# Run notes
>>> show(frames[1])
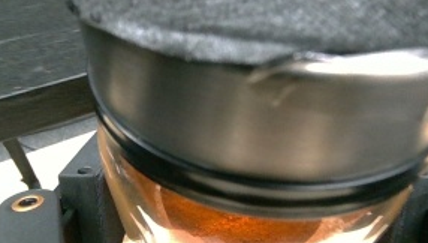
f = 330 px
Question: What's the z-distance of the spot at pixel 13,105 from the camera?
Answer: roughly 89 mm

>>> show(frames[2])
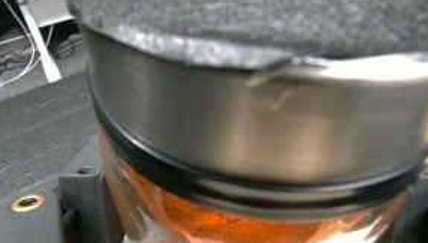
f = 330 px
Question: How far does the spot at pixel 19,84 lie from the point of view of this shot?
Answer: roughly 1609 mm

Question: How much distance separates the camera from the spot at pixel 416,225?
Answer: roughly 75 mm

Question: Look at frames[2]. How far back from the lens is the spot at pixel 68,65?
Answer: roughly 1706 mm

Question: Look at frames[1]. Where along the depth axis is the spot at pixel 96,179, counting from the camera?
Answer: roughly 71 mm

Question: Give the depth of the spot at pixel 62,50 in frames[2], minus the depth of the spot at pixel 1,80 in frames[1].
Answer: 1677 mm

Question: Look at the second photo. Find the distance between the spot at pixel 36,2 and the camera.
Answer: roughly 1553 mm

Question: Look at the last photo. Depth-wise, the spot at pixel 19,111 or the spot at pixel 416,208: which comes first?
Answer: the spot at pixel 416,208

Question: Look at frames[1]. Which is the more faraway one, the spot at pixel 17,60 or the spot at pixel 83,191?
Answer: the spot at pixel 17,60

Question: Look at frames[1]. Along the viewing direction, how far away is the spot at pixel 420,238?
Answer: roughly 75 mm

